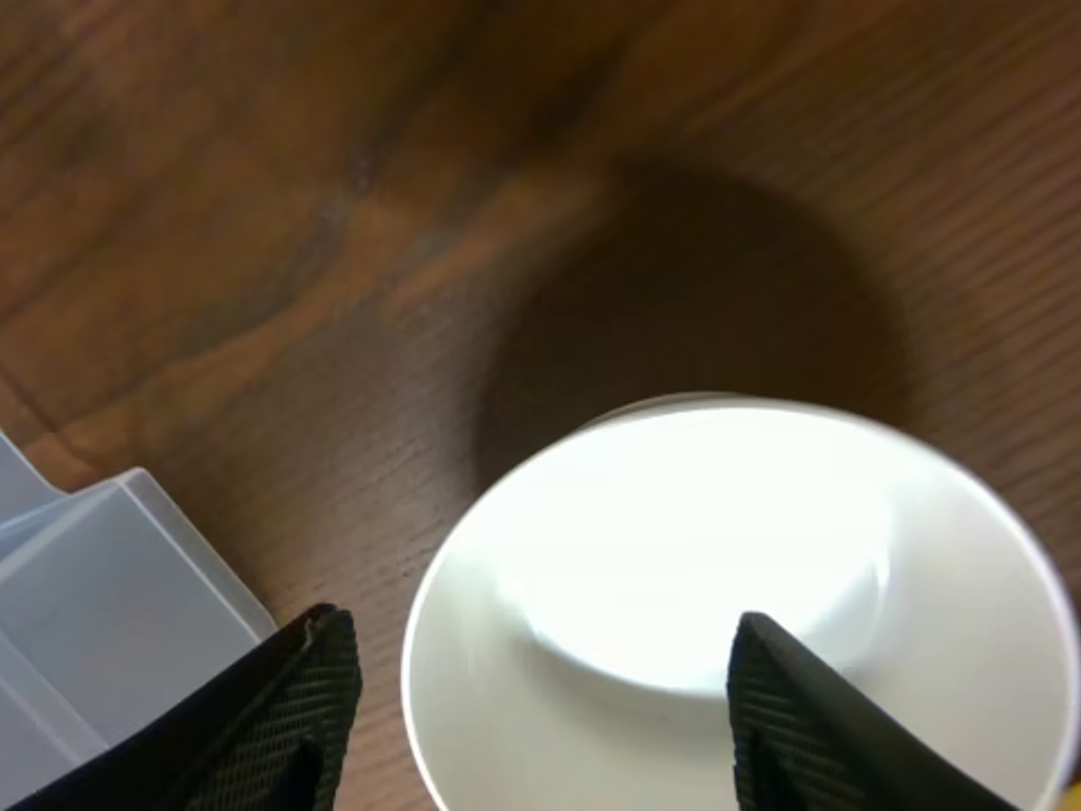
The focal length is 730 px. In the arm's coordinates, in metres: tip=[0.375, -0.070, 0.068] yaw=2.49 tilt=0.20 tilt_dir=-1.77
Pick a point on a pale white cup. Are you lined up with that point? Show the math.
Pale white cup: at (717, 505)
Going straight down, the gripper lands at: (565, 472)
Gap right in the picture ≈ 0.035 m
Gap up in the picture ≈ -0.006 m
Picture right, in the arm's axes = (cos(yaw), sin(yaw)) = (cos(2.49), sin(2.49)) = (-0.795, 0.606)
Picture up, in the arm's axes = (-sin(yaw), cos(yaw)) = (-0.606, -0.795)
Move = gap right × picture right + gap up × picture up = 0.035 × (-0.795, 0.606) + (-0.006) × (-0.606, -0.795) = (-0.024, 0.026) m
Target = tip + move = (0.375, -0.070) + (-0.024, 0.026) = (0.351, -0.044) m
Distance to move = √((-0.024)² + 0.026²) = 0.035 m
Lined up (within 0.02 m)? 0.035 ≥ 0.02, so no
